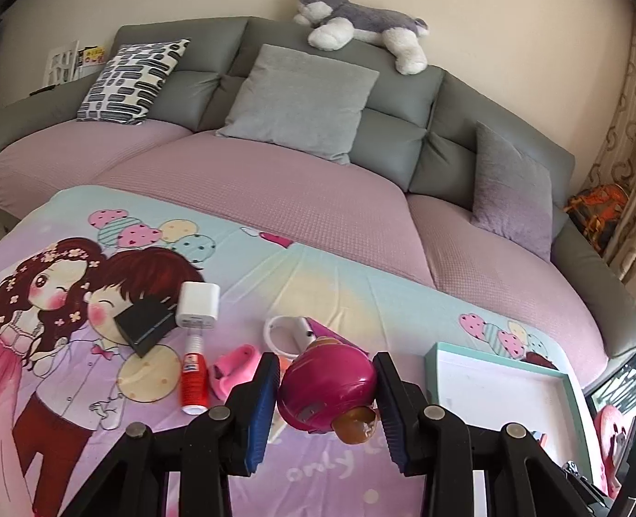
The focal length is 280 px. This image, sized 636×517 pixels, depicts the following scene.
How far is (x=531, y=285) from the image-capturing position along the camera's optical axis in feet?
1.92

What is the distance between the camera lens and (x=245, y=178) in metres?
0.57

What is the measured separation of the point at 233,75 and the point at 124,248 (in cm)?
91.8

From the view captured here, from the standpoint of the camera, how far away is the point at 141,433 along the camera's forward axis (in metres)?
0.06

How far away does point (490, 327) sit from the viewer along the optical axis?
15.54 inches

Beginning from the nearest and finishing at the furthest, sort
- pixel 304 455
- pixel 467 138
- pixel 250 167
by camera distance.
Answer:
pixel 304 455, pixel 250 167, pixel 467 138

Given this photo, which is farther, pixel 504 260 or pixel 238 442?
pixel 504 260

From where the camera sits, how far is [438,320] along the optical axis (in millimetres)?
374

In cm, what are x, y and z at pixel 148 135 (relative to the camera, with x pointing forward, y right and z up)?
(71.7, -53.0, 40.3)

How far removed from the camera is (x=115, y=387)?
185 millimetres

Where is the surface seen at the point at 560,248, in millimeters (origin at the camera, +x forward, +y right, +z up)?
(889, 1042, 80)

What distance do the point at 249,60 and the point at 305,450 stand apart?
1184mm

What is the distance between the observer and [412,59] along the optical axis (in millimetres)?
775

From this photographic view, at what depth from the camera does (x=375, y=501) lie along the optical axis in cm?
16.9

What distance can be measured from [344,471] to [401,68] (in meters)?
1.10

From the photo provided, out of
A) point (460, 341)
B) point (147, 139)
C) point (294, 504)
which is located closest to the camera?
point (294, 504)

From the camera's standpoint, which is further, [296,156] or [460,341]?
[296,156]

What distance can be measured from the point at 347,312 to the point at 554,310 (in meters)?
0.62

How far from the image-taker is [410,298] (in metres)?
0.40

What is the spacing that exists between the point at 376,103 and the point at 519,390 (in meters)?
0.95

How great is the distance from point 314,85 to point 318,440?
87.8 centimetres

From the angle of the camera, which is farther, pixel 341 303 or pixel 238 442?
pixel 341 303

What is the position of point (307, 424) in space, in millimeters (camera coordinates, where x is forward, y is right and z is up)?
(98, -4, -65)
